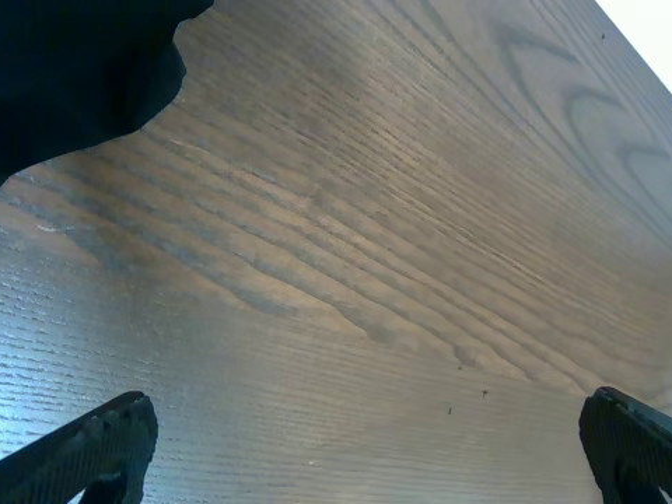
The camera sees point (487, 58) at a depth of 34 centimetres.
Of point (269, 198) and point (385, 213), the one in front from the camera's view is point (269, 198).
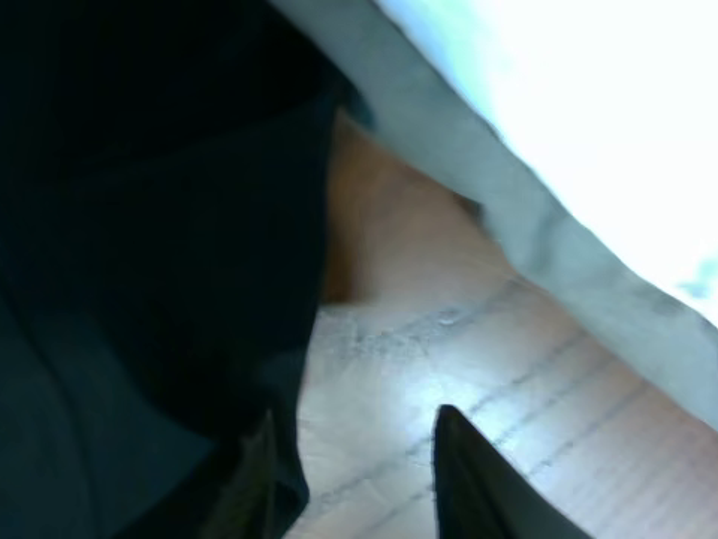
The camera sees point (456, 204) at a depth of 12 centimetres.
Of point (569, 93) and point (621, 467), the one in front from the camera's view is point (569, 93).
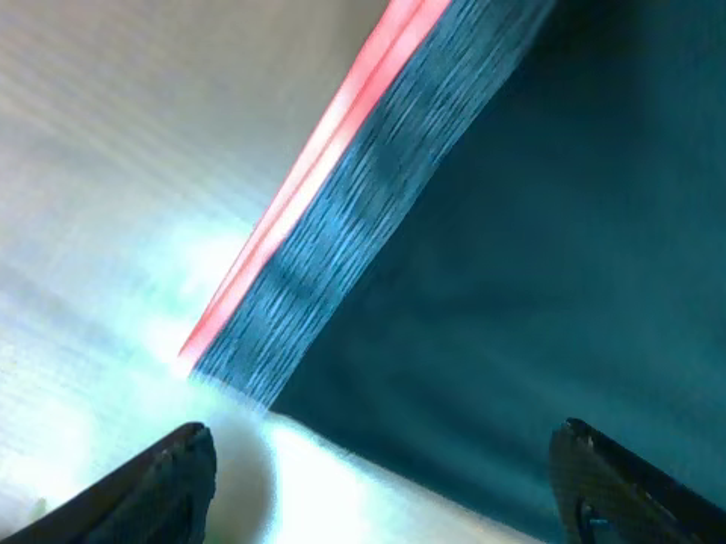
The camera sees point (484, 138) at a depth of 21 centimetres.
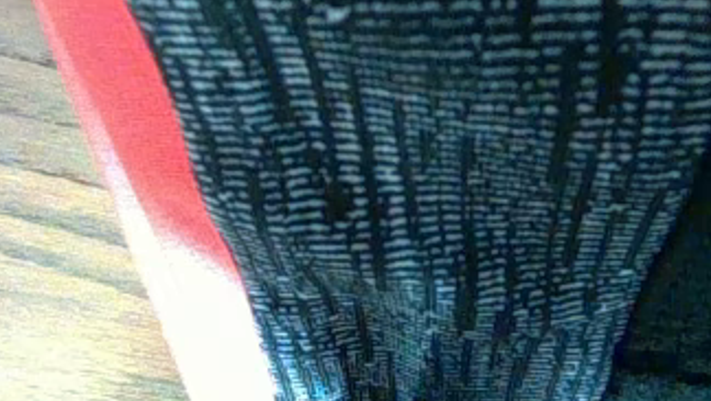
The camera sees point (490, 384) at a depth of 9 centimetres.
